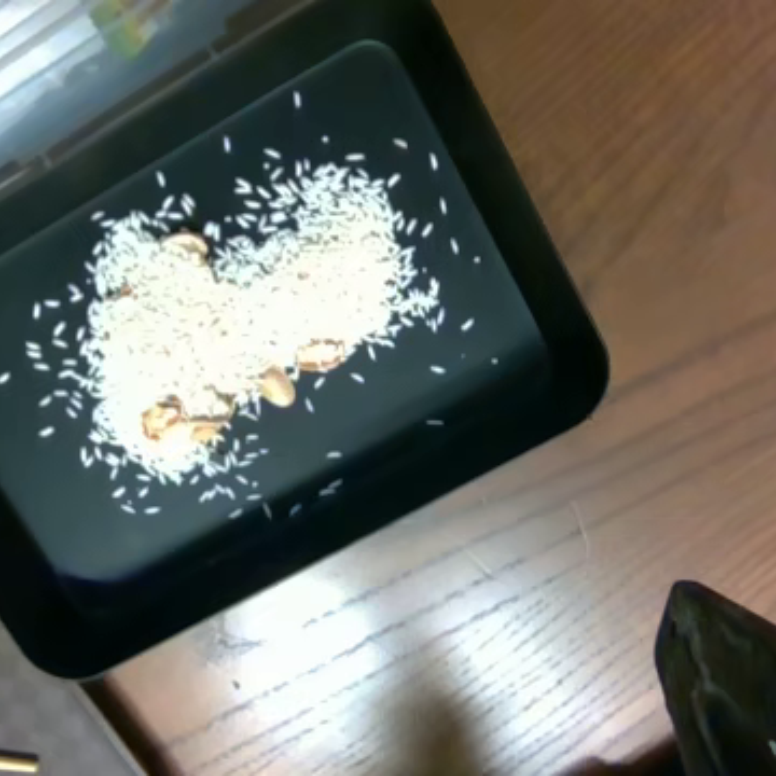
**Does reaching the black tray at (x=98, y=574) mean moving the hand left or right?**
Left

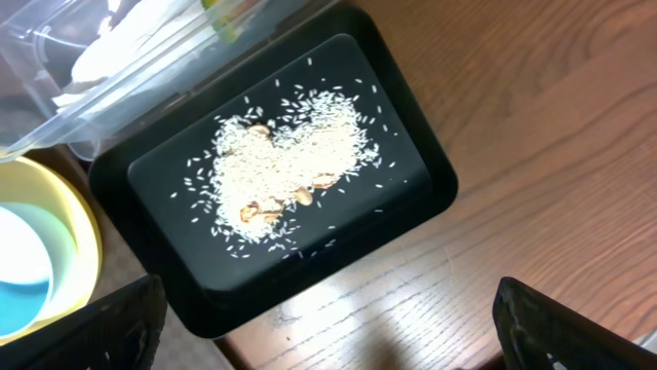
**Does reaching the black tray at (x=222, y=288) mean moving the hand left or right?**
Left

